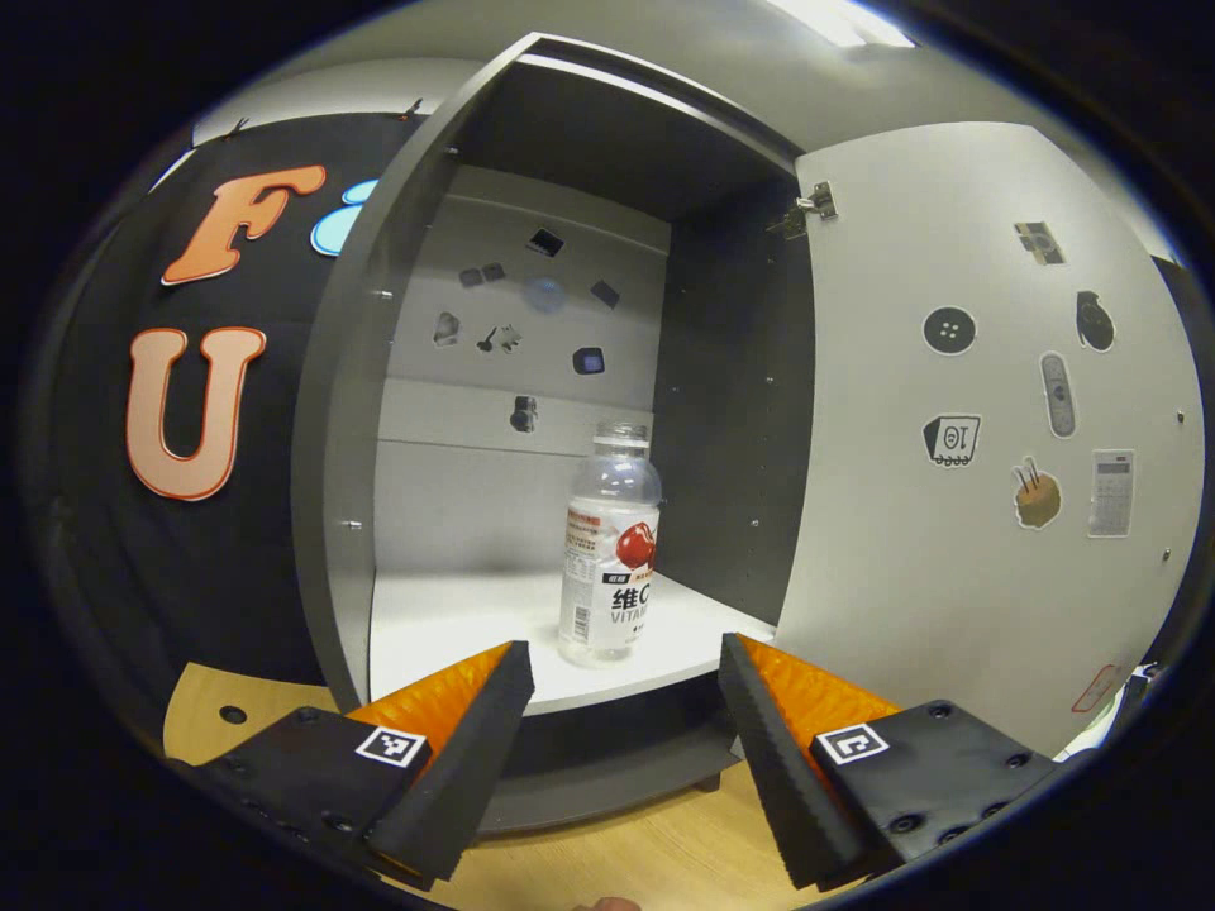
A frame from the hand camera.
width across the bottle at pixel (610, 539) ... 2.2 inches
